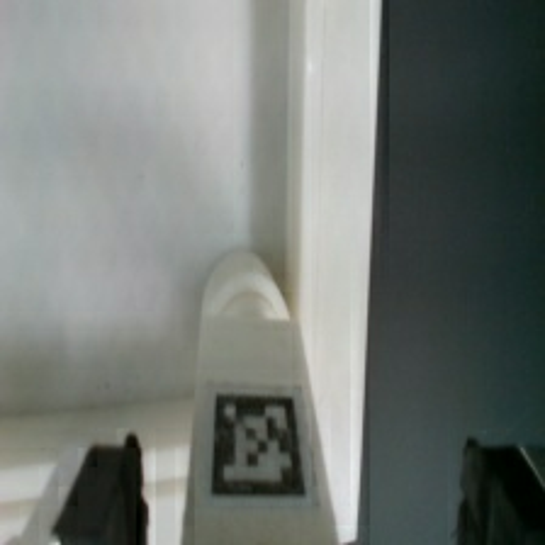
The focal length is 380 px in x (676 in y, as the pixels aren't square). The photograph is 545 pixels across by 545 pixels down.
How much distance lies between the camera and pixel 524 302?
199 mm

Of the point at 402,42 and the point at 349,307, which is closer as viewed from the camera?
the point at 349,307

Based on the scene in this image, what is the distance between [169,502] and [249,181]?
2.97 inches

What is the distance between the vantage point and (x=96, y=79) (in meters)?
0.141

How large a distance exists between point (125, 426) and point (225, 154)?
7.0 cm

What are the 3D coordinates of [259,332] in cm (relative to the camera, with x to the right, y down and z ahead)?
(-0.5, 1.1, 11.8)

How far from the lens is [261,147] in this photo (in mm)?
157

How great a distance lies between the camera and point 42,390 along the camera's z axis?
149 mm

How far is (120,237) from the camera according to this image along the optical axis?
0.489 ft

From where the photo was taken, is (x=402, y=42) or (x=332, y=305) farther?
(x=402, y=42)

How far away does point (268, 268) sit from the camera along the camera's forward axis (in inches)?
6.44

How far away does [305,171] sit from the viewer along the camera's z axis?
136 mm

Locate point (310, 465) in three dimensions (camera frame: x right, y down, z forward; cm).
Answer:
(0.8, 2.6, 9.0)

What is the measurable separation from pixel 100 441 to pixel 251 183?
0.078 m

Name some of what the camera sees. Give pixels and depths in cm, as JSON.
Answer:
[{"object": "tagged leg", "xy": [261, 434], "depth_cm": 9.4}, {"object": "black table", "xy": [463, 220], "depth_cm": 18.6}]

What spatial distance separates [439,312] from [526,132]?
0.064m

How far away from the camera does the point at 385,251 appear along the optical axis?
0.587 ft
